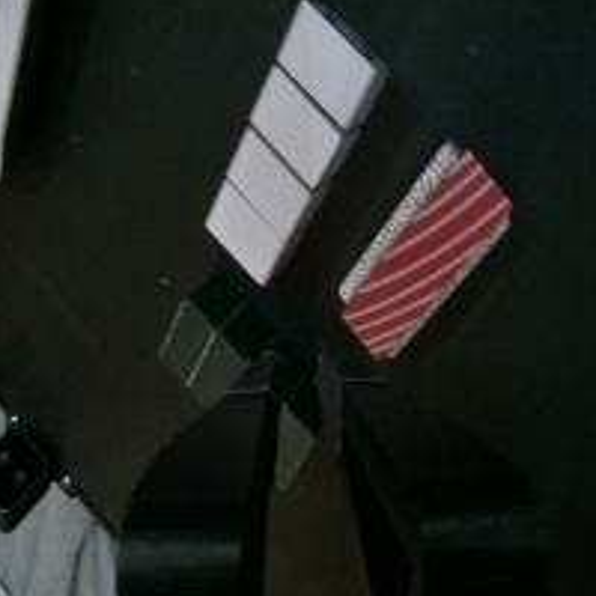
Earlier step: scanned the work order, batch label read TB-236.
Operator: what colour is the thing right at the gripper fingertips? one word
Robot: Green
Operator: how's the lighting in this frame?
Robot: The scene is dim, with the gripper and table mostly in shadow.
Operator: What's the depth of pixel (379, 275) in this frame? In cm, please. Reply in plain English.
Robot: Depth: 21.6 cm.
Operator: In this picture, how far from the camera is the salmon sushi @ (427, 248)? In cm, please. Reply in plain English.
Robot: 21.0 cm, roughly.
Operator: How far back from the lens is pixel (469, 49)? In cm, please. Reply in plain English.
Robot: It's about 21.4 cm away.
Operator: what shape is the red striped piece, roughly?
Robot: Roughly rectangular
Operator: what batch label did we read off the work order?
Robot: TB-236
